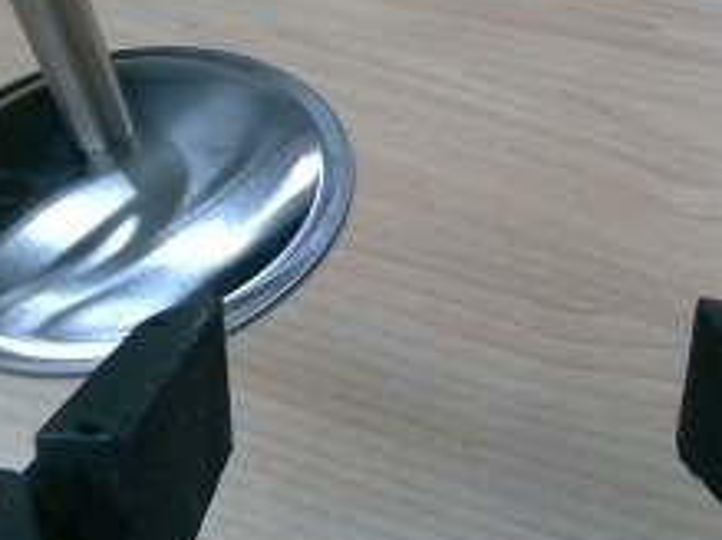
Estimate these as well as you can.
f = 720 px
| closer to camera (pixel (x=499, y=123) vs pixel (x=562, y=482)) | Pixel (x=562, y=482). |
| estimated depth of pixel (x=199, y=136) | 0.24 m. |
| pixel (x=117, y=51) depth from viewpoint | 0.28 m. |
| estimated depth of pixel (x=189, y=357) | 0.09 m. |
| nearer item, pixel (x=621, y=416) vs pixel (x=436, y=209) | Pixel (x=621, y=416). |
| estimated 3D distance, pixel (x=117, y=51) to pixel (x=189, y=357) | 0.23 m. |
